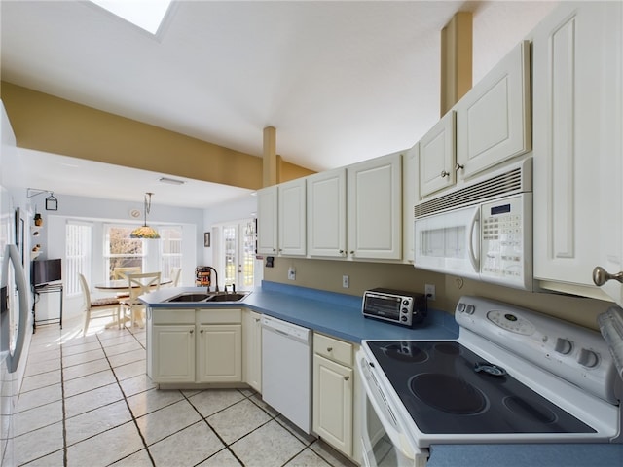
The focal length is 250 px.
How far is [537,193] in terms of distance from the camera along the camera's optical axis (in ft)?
2.51

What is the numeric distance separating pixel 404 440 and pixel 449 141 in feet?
4.16

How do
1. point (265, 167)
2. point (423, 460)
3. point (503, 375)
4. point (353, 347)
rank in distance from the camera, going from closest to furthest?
point (423, 460) < point (503, 375) < point (353, 347) < point (265, 167)

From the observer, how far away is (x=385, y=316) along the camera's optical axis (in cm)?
183

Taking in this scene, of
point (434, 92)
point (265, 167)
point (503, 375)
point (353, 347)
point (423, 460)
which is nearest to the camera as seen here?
point (423, 460)

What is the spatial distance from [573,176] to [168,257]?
7.04 meters

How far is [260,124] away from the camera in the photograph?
9.45ft

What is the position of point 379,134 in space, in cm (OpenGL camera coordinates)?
(86, 125, -317)

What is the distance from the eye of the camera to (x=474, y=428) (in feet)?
2.62

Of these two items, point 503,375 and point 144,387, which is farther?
point 144,387

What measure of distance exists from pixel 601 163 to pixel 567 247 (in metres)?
0.22

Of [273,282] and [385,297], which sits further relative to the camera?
[273,282]

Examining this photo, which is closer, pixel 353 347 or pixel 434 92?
pixel 353 347

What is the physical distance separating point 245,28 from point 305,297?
7.64 ft

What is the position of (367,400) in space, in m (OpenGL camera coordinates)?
(0.29, -0.86, -1.29)

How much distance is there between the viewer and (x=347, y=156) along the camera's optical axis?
159 inches

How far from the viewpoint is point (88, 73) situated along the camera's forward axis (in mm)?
2020

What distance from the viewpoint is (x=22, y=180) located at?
2.50 m

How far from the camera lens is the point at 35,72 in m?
2.01

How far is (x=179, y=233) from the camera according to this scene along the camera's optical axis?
21.0 ft

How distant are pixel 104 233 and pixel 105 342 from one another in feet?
8.95

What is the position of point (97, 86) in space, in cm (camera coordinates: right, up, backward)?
(-186, 128, -218)

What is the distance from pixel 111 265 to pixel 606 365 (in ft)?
23.2
